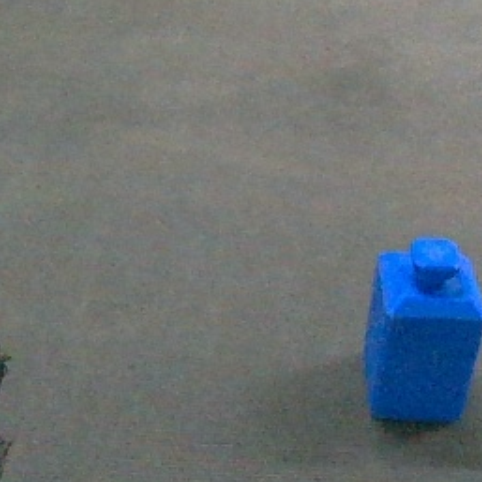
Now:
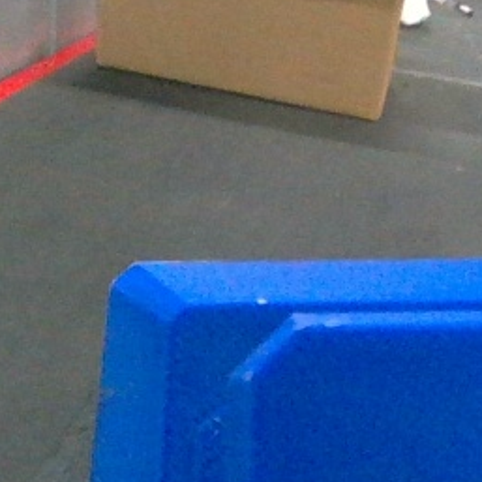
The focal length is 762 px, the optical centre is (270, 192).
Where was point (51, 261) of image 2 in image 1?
[21, 105]
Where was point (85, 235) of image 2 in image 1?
[48, 80]
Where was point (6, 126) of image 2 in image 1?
out of view
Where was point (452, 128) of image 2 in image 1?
out of view
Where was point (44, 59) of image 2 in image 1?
out of view
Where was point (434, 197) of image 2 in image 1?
[378, 12]
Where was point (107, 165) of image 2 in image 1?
[53, 22]
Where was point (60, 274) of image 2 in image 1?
[34, 114]
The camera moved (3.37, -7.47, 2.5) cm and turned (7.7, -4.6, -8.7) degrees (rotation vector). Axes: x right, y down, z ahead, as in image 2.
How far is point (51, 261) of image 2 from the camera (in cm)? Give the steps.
Same point in image 1: (21, 105)
Lens distortion: small
Without the rotation = (21, 105) rotated by (-7.7, 4.6, 8.7) degrees = (97, 177)
Shift in y = 177 - 261 = -84 px
Pixels from centre = 177 - 192 = -15 px
Depth = (focal length * move down - pixels from centre * move ahead) / shift = (762 * (-7.47) - (-15) * 2.5) / (-84) = (-5692.14 - (-37.5)) / (-84) = -5654.64 / (-84) = 67.3 cm
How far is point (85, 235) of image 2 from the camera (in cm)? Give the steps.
Same point in image 1: (48, 80)
Lens distortion: small
Without the rotation = (48, 80) rotated by (-7.7, 4.6, 8.7) degrees = (126, 157)
Shift in y = 157 - 235 = -78 px
Pixels from centre = 157 - 192 = -35 px
Depth = (focal length * move down - pixels from centre * move ahead) / shift = (762 * (-7.47) - (-35) * 2.5) / (-78) = (-5692.14 - (-87.5)) / (-78) = -5604.64 / (-78) = 71.9 cm
